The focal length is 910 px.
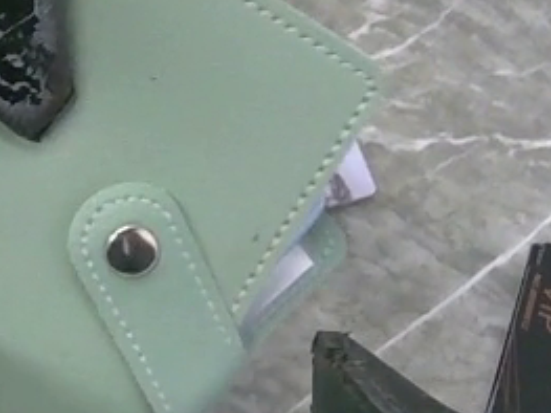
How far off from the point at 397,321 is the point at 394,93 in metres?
0.102

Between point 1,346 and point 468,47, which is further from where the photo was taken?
point 468,47

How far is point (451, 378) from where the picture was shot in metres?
0.369

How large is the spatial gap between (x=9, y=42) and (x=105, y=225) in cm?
3.5

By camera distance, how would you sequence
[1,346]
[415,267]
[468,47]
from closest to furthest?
[1,346]
[415,267]
[468,47]

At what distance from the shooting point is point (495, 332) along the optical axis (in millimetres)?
382

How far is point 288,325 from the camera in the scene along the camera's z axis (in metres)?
0.359

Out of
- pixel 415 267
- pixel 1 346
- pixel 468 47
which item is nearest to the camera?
pixel 1 346

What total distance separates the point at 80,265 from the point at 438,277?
9.71 inches

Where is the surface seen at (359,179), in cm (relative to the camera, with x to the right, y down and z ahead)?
(3.3, -1.1, 38.4)

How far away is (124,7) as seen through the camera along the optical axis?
0.516 ft

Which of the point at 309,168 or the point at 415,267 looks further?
the point at 415,267

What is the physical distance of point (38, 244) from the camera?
0.159 meters

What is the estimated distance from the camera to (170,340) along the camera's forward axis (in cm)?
16.5

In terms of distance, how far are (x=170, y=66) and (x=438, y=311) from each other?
0.242 meters

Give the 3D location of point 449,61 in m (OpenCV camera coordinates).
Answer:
(0.075, -0.064, 0.423)

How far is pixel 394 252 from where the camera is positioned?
38.2 cm

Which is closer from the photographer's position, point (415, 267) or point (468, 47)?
point (415, 267)

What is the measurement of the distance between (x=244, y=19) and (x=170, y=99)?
0.019 m

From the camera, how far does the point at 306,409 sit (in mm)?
349

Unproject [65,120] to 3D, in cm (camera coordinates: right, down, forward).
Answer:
(-3.8, -1.5, 15.9)

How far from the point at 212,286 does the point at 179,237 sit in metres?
0.011

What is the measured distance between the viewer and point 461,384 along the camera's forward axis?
1.213ft
